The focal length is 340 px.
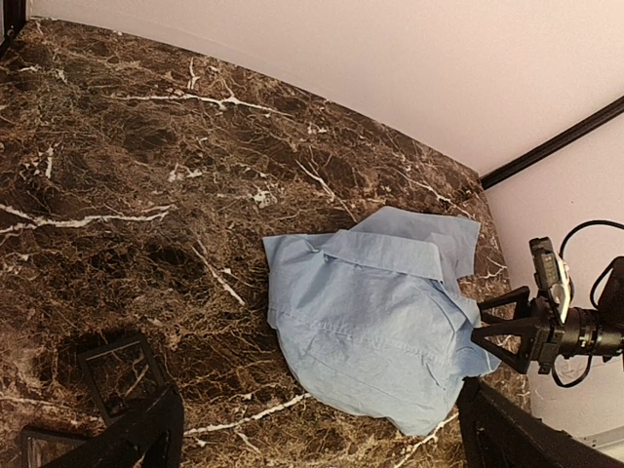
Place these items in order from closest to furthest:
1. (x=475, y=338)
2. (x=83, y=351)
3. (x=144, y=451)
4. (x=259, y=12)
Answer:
(x=144, y=451) < (x=83, y=351) < (x=475, y=338) < (x=259, y=12)

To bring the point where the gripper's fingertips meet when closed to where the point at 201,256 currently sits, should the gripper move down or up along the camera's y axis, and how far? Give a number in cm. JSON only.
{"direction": "up", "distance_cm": 2.7}

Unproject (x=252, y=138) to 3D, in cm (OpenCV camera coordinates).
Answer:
(-7.8, -13.0, 45.5)

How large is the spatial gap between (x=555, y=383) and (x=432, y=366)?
2.101ft

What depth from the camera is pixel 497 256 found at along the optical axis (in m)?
0.777

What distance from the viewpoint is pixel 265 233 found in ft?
1.347

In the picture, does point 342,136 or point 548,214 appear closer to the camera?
point 342,136

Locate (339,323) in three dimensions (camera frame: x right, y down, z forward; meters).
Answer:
(0.034, 0.095, 0.340)

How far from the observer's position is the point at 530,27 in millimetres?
434

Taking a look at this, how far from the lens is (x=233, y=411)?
305 mm

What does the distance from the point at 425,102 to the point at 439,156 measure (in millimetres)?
187

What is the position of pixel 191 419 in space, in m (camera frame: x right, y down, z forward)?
(-0.113, 0.184, 0.278)

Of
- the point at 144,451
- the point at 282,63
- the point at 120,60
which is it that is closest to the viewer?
the point at 144,451

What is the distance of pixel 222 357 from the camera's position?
0.323 m

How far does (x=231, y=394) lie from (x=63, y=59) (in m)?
0.469

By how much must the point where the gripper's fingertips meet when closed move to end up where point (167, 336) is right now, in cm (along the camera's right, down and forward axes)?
(-14.0, 4.9, 20.6)

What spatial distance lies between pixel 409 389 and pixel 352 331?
0.327ft

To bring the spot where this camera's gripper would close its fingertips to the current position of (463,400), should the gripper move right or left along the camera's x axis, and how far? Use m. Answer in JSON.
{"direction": "right", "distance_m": 0.046}

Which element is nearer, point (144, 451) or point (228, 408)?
point (144, 451)

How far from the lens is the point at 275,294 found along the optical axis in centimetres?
35.1

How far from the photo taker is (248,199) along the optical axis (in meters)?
0.414

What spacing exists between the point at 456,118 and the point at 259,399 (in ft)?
2.233

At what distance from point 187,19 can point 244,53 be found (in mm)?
110

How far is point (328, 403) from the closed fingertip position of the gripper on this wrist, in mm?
282

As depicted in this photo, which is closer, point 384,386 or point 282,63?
point 384,386

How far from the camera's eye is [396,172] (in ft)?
2.066

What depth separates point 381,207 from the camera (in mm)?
562
